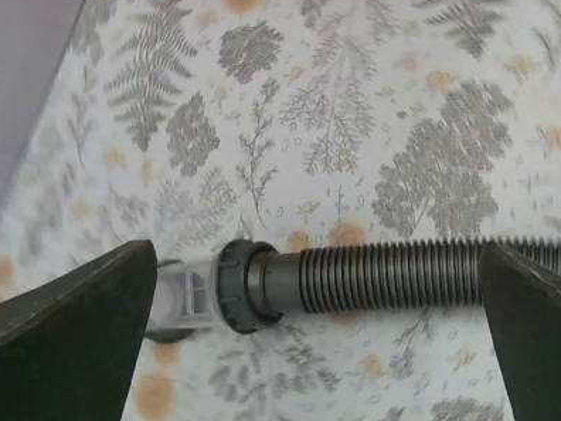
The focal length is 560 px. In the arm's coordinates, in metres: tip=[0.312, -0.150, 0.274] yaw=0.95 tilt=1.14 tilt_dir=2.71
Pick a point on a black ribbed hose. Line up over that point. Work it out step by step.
Black ribbed hose: at (421, 272)
Going straight down, the gripper lands at: (458, 290)
Offset right in the image ≈ -0.023 m
Offset up in the image ≈ 0.012 m
Image right, in the arm's axes = (cos(yaw), sin(yaw)) = (cos(0.95), sin(0.95)) = (0.582, 0.813)
Image up, in the arm's axes = (-sin(yaw), cos(yaw)) = (-0.813, 0.582)
Move = offset right · image right + offset up · image up = -0.023 · (0.582, 0.813) + 0.012 · (-0.813, 0.582) = (-0.023, -0.012) m
New position = tip + move = (0.312, -0.150) + (-0.023, -0.012) = (0.289, -0.162) m
Distance to move = √((-0.023)² + (-0.012)²) = 0.026 m
Already lined up (within 0.02 m)? 0.026 ≥ 0.02, so no
